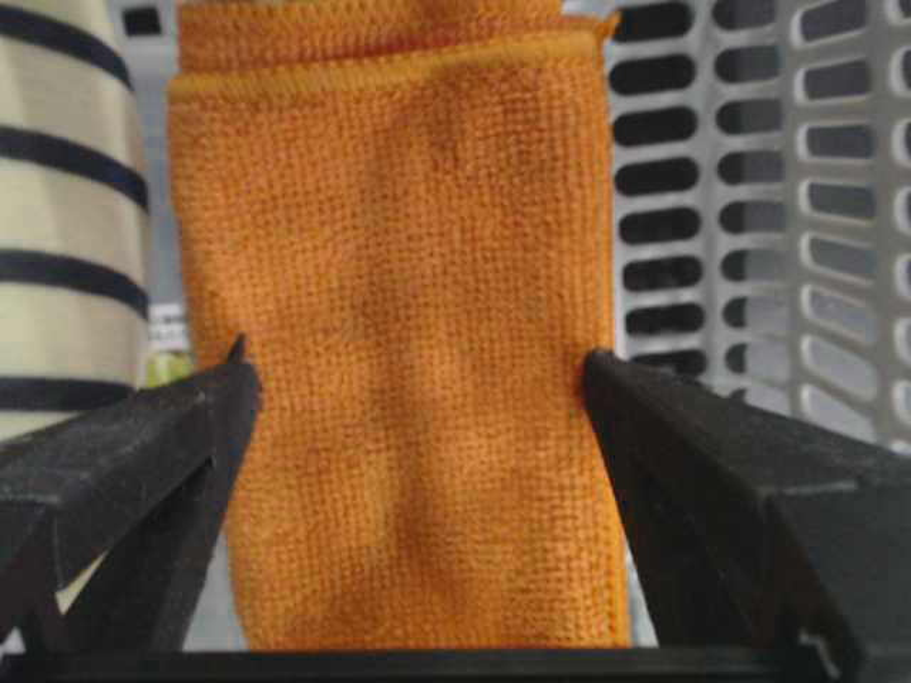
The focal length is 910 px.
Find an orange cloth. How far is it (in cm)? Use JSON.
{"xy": [393, 212], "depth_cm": 14.3}
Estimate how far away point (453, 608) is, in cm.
15.5
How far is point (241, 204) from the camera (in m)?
0.152
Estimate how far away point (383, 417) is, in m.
0.149
